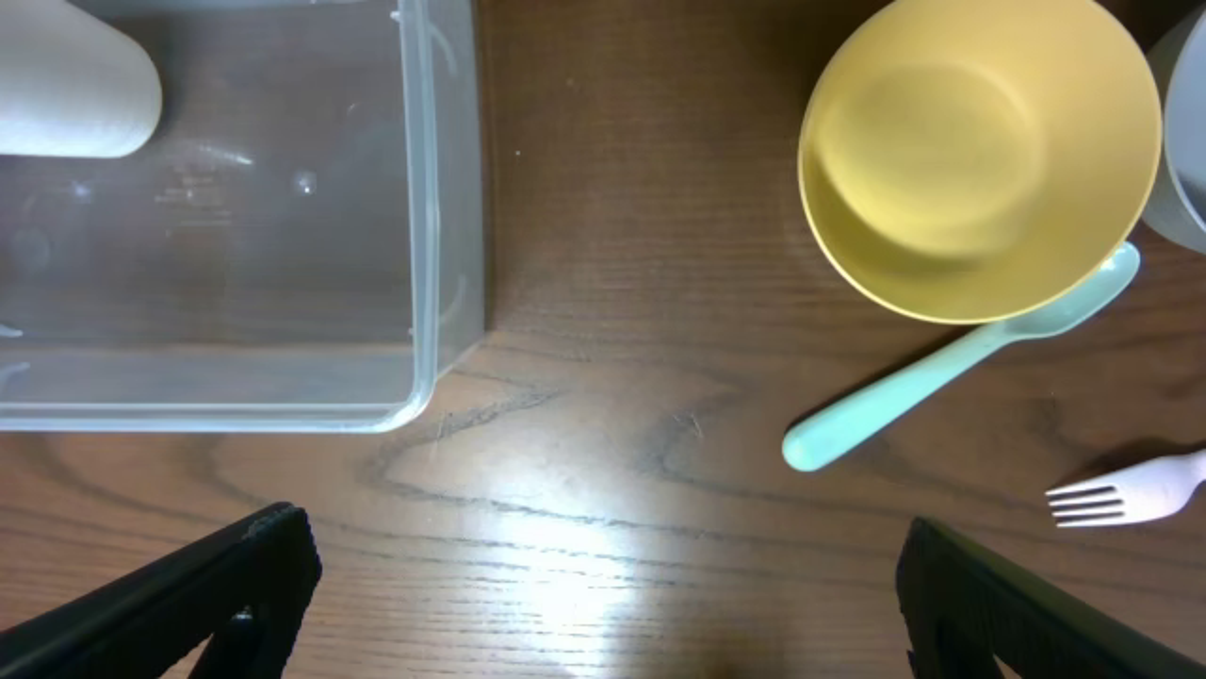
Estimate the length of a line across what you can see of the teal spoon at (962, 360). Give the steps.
Actual size ≈ 16.2 cm
Opposite edges: (785, 456), (1138, 266)
Size in the image = sqrt((1138 - 785)^2 + (456 - 266)^2) = 401 px
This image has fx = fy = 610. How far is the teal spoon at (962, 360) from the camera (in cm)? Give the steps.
Distance = focal length * actual size / size in the image = 610 * 16.2 / 401 = 24.6 cm
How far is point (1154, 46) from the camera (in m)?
0.235
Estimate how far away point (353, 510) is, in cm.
30.9
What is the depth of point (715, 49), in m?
0.259
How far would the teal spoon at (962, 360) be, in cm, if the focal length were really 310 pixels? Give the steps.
Distance = focal length * actual size / size in the image = 310 * 16.2 / 401 = 12.5 cm
